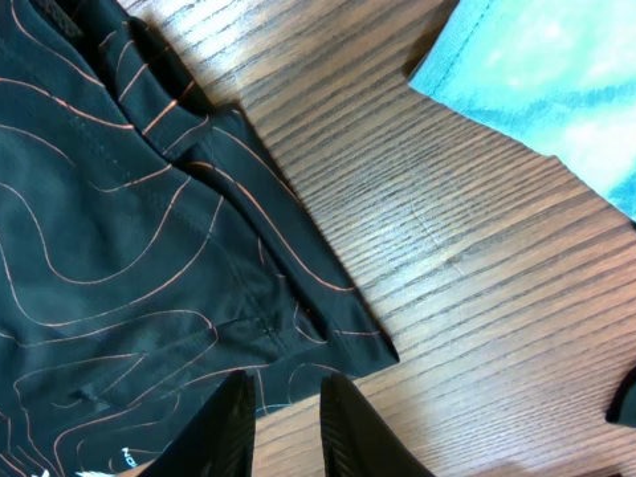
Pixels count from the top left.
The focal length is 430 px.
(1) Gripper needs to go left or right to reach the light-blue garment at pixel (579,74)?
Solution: right
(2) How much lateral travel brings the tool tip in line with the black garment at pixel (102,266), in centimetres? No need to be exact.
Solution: left: 8 centimetres
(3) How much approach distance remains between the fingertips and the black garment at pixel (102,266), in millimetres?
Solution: 84 millimetres
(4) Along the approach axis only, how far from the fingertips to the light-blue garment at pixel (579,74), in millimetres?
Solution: 77 millimetres
